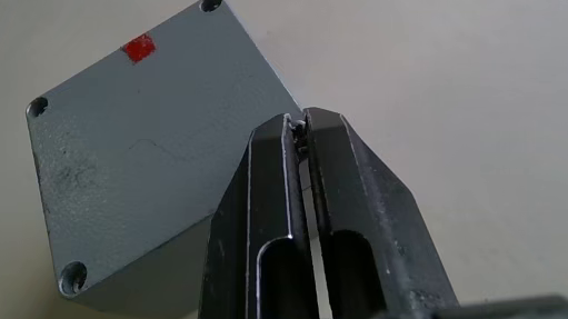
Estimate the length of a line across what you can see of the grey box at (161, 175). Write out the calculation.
Real size ≈ 7.1 cm
Edge pixels: (50, 243), (292, 96)
Size in pixels = √((292 - 50)² + (243 - 96)²) = 283 px
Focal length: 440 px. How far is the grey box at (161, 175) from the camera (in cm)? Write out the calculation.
Distance from the camera = focal length × real size / size in pixels = 440 × 7.1 / 283 = 11.0 cm
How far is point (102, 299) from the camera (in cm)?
10.7
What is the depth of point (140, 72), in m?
0.131
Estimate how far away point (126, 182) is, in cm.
11.2
